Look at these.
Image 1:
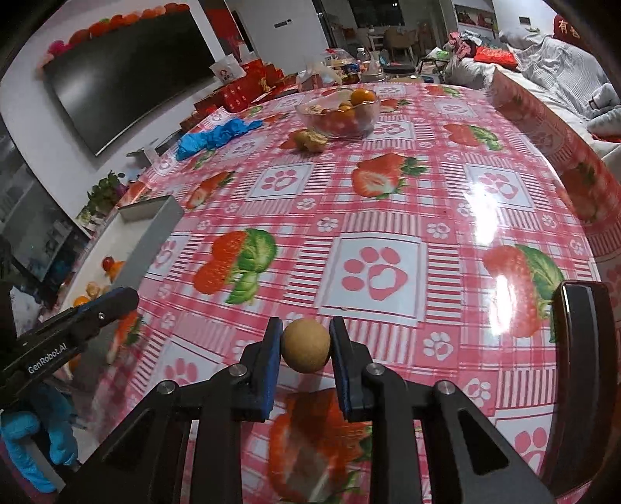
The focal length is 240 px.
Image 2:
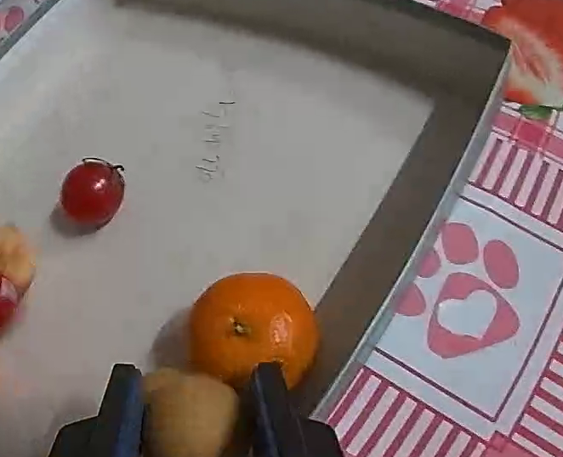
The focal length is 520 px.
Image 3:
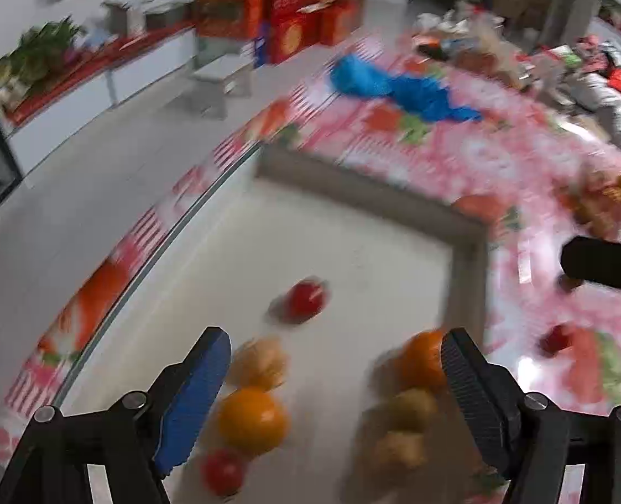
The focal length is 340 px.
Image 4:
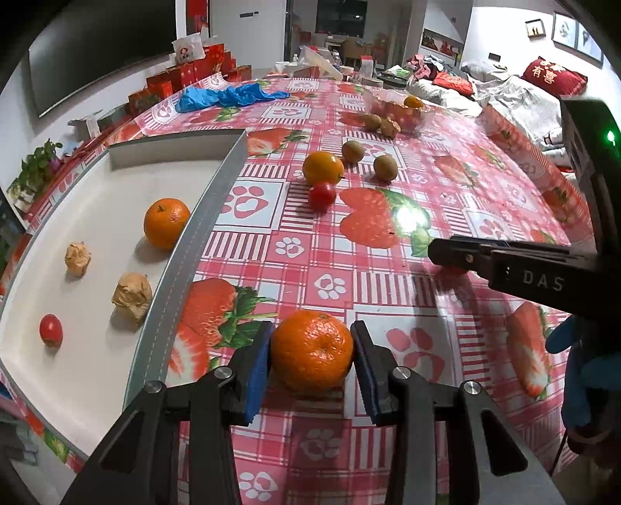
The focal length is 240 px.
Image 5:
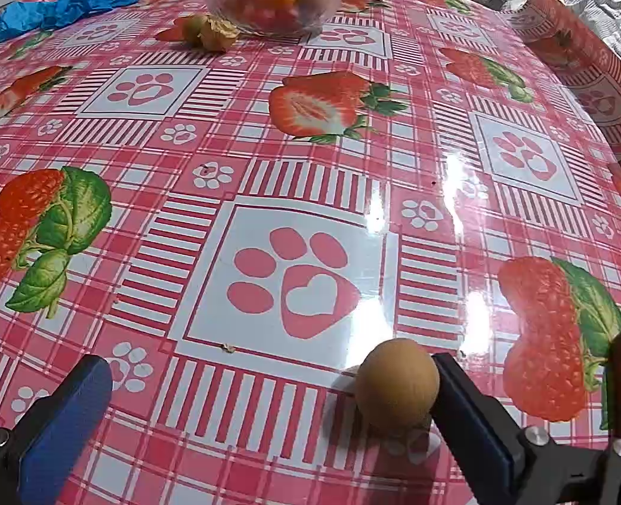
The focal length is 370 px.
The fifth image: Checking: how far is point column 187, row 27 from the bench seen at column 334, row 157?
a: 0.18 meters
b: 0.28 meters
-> a
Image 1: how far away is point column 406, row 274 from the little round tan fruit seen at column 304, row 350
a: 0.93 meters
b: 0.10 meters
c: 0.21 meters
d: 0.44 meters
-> b
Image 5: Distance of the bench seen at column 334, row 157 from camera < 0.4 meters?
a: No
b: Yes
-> b
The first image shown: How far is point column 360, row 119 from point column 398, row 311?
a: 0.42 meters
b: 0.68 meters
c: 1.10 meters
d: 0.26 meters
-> d
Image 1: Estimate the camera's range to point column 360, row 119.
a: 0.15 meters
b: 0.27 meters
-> b
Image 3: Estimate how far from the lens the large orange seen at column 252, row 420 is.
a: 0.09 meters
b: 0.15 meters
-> b
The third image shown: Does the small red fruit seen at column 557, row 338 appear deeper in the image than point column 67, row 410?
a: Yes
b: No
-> a
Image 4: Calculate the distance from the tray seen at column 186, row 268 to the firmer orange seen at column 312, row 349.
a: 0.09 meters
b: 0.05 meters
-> a
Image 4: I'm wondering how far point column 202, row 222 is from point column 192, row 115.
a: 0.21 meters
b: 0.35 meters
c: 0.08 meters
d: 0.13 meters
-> b
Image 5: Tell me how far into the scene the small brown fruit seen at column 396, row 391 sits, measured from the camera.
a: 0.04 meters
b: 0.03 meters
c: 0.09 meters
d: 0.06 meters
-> c
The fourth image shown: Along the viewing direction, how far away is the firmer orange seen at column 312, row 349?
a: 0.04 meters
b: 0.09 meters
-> b
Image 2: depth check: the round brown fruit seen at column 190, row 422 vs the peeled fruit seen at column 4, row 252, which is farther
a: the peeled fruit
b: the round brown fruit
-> a
